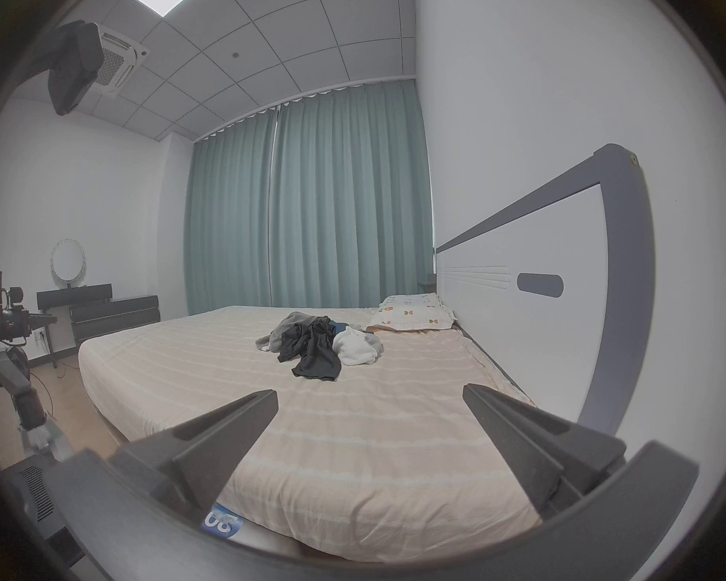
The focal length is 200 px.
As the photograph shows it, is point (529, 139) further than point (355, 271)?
No

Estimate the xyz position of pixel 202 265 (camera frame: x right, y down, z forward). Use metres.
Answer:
(-2.167, -0.331, 2.305)

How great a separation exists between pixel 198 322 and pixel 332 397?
127.2cm

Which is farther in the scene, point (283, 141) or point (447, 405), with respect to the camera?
point (283, 141)

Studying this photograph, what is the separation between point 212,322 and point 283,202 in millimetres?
1442

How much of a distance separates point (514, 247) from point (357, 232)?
1.631 m

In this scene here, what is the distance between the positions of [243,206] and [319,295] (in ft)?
4.686

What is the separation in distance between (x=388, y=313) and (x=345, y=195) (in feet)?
4.572

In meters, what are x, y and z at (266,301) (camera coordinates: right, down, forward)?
(-1.080, 0.120, 2.157)

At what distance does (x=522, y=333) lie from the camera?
0.377 m

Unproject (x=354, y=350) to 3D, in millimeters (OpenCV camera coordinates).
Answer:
(-28, 197, 657)

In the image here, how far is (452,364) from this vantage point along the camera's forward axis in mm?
590

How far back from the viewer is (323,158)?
1.886m

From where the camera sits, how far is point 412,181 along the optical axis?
177.6 centimetres

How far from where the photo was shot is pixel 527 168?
0.305m

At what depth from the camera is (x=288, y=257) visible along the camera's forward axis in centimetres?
206.0

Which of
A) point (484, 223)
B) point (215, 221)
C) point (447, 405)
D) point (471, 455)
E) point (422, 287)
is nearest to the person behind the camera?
point (471, 455)

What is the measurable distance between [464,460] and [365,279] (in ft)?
5.744

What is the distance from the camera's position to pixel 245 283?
2.192 meters

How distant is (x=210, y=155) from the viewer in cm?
215.1

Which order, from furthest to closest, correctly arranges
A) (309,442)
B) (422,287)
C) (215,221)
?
1. (215,221)
2. (422,287)
3. (309,442)

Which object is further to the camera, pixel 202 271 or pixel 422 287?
pixel 202 271

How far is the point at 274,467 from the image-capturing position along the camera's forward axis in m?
0.251
